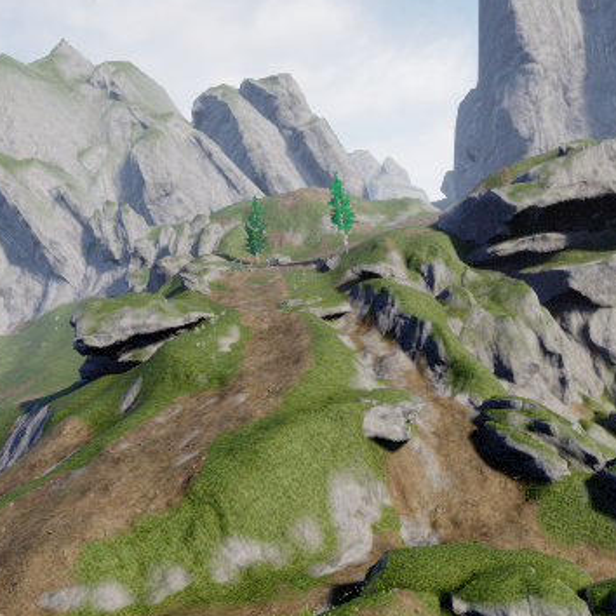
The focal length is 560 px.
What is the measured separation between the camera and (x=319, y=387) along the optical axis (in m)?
41.3

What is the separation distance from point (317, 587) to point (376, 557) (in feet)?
13.7

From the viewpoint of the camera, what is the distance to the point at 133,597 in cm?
2667

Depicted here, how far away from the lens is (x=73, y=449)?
1744 inches

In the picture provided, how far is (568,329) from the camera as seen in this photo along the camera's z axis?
63.7 m

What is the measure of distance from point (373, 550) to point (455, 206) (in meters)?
55.0

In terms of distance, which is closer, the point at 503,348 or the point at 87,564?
the point at 87,564

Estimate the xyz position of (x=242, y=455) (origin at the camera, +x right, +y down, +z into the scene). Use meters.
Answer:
(-3.79, 8.80, 32.51)

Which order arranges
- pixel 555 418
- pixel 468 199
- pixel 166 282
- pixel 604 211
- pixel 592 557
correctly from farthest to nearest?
pixel 166 282 > pixel 468 199 > pixel 604 211 > pixel 555 418 > pixel 592 557

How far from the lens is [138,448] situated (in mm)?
37176

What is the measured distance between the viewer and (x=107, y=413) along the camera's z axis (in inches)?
1902

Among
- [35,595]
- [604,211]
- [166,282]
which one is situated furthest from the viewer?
[166,282]

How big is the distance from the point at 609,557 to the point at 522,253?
43.7 meters

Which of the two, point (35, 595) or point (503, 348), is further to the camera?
point (503, 348)

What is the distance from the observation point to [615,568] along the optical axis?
2929cm

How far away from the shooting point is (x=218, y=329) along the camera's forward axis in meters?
53.9

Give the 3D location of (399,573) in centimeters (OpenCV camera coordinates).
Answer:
(405, 1175, 2320)

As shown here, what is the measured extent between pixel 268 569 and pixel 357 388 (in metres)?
16.8

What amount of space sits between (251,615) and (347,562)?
625 centimetres

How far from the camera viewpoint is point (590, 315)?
6388 centimetres

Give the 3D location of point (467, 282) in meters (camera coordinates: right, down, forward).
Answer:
(18.86, -2.74, 64.90)

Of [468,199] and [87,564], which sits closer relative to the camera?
[87,564]

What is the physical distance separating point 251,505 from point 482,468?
16.2 meters
